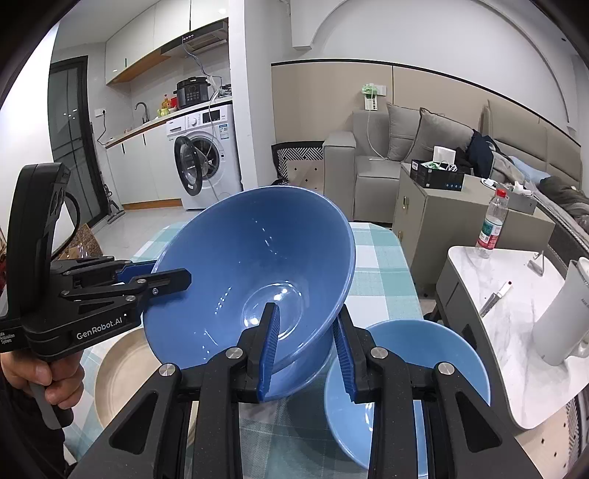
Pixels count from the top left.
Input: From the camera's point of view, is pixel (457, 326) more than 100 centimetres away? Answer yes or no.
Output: No
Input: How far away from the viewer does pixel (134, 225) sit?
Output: 173.0 centimetres
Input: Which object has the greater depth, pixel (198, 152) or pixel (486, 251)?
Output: Pixel (198, 152)
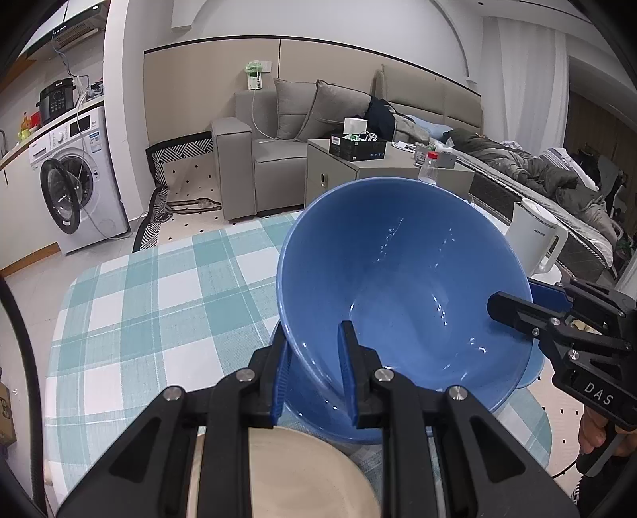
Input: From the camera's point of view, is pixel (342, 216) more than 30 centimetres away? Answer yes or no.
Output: No
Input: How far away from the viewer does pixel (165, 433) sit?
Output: 4.5 centimetres
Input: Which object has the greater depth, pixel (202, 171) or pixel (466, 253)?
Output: Pixel (202, 171)
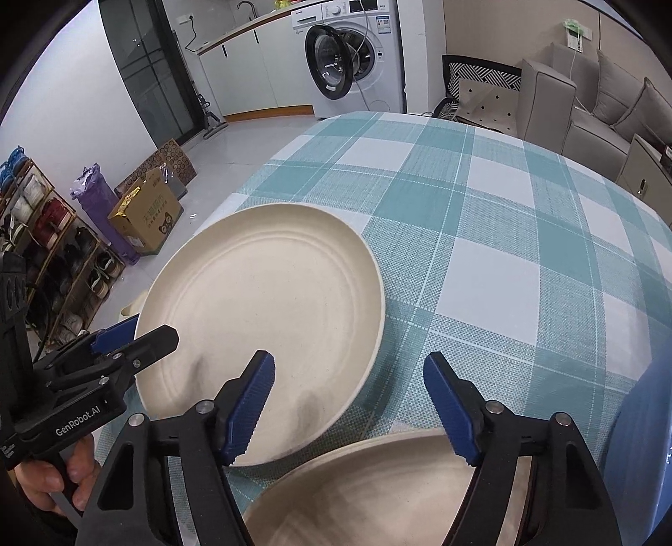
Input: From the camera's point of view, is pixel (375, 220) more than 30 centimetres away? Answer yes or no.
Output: No
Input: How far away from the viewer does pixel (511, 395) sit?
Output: 12.4 centimetres
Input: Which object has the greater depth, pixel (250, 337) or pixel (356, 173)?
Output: Pixel (356, 173)
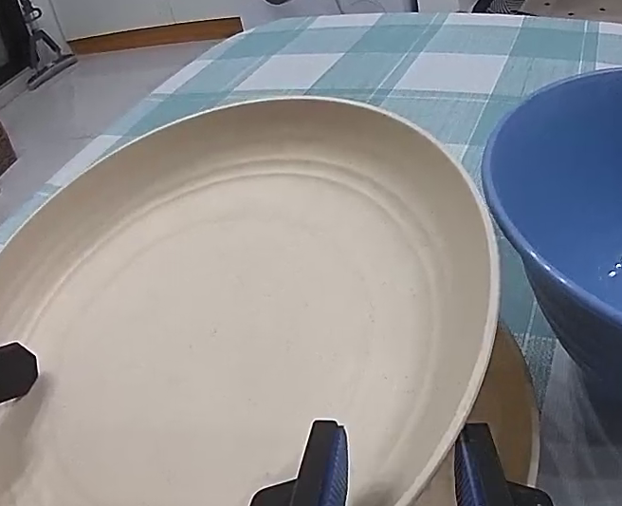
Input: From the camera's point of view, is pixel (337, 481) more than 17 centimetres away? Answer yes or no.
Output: No
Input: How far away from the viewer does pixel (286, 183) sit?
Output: 21.7 centimetres
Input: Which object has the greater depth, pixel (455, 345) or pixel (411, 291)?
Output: Pixel (411, 291)
